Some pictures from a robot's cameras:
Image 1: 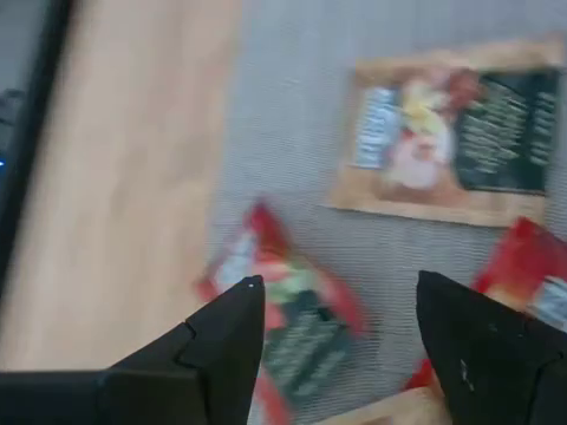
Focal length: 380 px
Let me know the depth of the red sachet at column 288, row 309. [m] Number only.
0.145
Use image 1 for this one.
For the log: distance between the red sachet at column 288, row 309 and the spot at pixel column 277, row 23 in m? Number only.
0.149
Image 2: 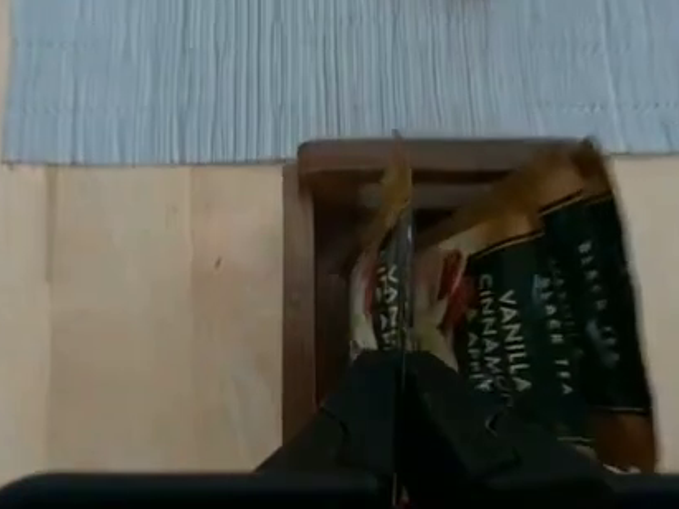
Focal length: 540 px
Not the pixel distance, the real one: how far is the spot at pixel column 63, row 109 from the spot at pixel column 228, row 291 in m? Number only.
0.090
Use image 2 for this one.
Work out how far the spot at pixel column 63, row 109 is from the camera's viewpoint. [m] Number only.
0.191
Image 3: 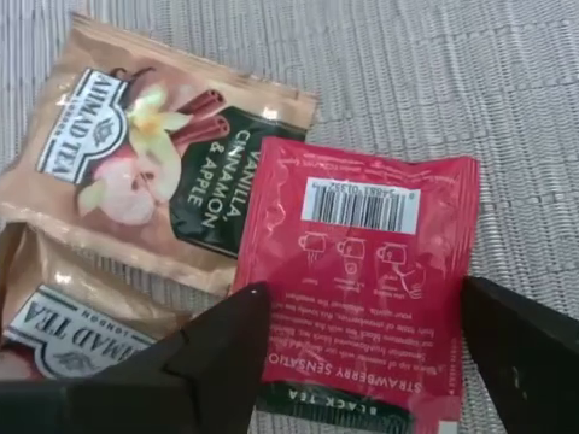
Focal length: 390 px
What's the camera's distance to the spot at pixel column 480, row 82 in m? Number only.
0.098
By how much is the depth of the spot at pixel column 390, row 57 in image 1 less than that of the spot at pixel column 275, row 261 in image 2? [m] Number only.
0.024
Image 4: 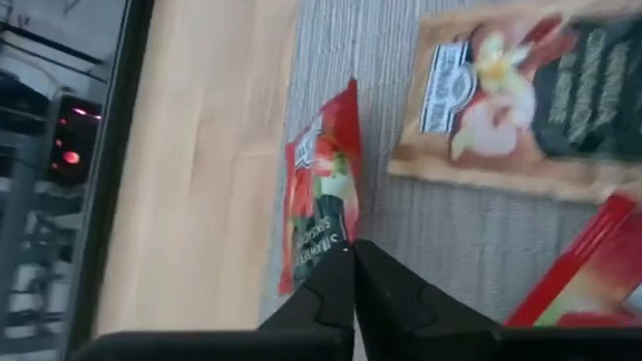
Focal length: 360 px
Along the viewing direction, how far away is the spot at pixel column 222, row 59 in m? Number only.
0.243
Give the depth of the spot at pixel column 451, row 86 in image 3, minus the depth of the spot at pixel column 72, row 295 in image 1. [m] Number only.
-0.145
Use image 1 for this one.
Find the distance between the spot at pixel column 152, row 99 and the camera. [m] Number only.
0.249
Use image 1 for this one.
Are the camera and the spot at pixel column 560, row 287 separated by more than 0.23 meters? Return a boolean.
False
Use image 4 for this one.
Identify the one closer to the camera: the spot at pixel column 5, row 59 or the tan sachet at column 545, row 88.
tan sachet at column 545, row 88
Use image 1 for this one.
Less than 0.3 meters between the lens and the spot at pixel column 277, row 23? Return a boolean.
True
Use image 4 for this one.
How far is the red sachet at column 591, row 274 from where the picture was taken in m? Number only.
0.093
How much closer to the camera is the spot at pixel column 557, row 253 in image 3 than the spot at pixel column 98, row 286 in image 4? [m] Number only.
0.209
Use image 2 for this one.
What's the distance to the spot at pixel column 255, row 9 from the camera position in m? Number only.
0.199
